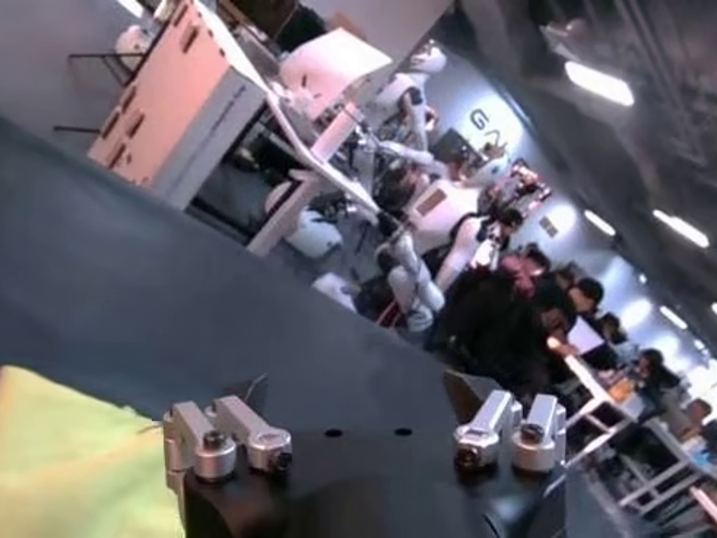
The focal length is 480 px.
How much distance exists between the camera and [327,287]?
7.693 feet

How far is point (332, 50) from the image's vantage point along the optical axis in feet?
9.04

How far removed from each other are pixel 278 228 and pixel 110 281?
4.232ft

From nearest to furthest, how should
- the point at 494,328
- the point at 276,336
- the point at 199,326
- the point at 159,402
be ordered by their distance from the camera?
the point at 159,402 → the point at 199,326 → the point at 276,336 → the point at 494,328

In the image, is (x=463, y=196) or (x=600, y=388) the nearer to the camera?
(x=463, y=196)

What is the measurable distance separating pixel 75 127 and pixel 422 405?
7.713ft

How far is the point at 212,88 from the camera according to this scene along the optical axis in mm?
1094

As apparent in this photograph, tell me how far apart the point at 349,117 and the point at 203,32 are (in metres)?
0.46

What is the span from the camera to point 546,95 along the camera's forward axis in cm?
703.3

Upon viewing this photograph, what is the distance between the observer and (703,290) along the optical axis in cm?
562.2

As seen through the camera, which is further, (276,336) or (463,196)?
(463,196)

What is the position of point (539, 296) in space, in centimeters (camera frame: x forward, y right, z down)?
(337.5, 125.2, 18.7)

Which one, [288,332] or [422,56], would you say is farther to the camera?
[422,56]

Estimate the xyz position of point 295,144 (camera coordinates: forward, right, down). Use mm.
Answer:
(1447, -192, -377)

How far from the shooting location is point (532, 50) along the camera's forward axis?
278.30 inches

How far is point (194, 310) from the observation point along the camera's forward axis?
45.8 centimetres

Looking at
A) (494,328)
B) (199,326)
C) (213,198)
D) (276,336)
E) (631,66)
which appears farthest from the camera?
(631,66)

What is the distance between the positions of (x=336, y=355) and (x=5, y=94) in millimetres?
2262

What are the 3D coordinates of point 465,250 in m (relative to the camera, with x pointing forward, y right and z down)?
(2.124, 0.464, -0.080)

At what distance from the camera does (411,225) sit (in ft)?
6.83

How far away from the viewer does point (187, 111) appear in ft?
3.81

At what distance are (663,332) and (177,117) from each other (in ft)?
18.61

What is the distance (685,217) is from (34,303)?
6.93 m
